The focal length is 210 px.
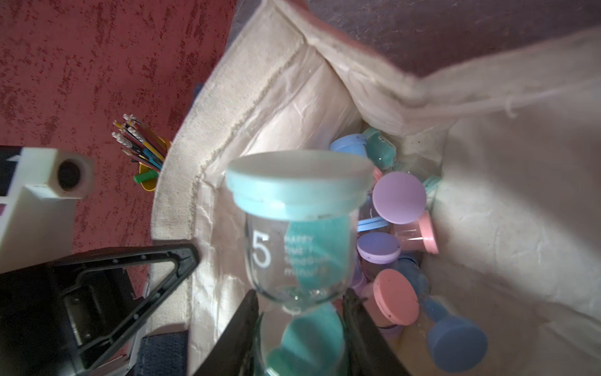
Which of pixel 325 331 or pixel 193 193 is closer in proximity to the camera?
pixel 325 331

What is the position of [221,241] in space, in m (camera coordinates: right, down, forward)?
(-0.059, 0.041, 0.164)

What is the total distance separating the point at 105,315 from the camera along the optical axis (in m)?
0.14

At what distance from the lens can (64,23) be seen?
13.37 inches

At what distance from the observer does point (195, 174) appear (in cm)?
14.6

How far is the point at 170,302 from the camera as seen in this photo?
5.96 inches

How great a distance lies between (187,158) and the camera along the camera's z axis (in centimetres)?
13.7

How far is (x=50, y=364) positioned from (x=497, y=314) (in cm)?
32.4

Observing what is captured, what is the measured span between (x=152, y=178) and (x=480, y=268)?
49.5 cm

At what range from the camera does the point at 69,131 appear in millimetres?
373

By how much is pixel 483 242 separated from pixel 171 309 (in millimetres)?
279

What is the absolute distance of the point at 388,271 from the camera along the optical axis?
0.20 metres

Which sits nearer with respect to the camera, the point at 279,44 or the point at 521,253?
the point at 279,44

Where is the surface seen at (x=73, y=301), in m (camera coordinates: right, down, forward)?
(-0.136, 0.066, 0.128)

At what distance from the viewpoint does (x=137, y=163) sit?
469 mm

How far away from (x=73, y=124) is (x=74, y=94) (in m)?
0.05

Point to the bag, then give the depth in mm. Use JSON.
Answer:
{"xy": [504, 228], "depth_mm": 192}

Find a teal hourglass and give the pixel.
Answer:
(298, 228)

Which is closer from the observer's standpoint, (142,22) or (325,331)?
(325,331)
